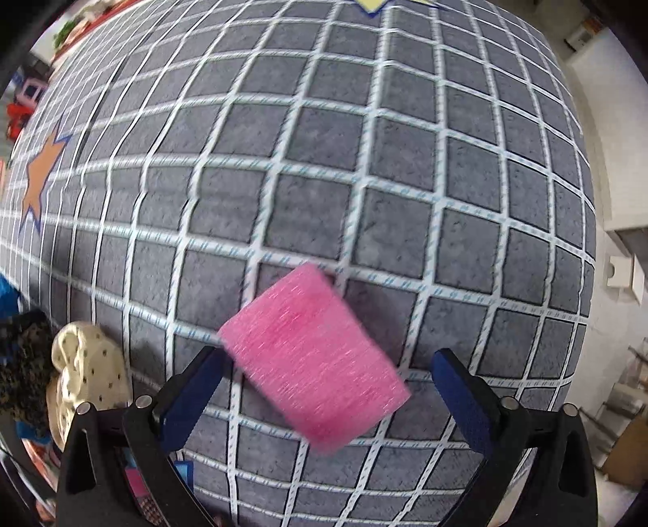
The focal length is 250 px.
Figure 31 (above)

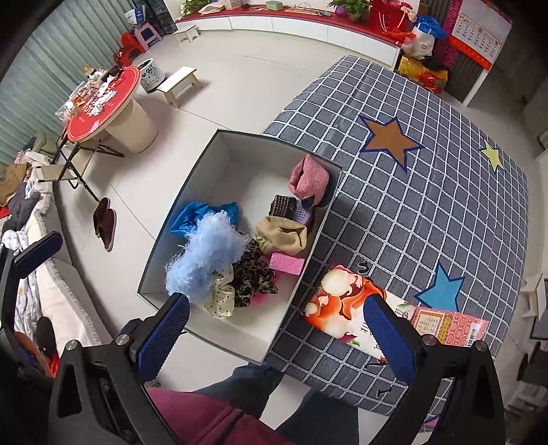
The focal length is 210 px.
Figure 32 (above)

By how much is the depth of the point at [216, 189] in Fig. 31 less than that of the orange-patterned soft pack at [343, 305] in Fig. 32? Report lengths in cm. 11.9 cm
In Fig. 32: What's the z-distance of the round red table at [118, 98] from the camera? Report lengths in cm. 75.5 cm
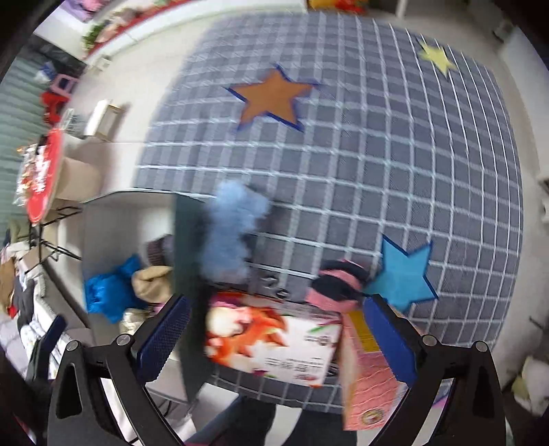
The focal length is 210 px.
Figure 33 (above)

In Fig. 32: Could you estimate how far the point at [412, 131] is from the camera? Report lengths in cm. 36.4 cm
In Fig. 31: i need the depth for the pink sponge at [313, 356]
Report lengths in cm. 10.1 cm
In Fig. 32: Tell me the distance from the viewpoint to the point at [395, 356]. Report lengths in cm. 7.1 cm
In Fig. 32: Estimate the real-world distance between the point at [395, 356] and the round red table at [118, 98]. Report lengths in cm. 143.0 cm
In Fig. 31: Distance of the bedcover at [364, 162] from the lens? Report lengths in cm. 12.6 cm
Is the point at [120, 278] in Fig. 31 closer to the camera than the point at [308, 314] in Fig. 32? yes
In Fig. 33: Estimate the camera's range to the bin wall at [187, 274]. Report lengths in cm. 21.5 cm
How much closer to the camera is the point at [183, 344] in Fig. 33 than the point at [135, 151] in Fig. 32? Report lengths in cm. 91.6 cm
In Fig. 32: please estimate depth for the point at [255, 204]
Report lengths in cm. 35.7 cm
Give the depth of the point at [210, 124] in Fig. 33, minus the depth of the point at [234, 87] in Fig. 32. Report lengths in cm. -88.4 cm
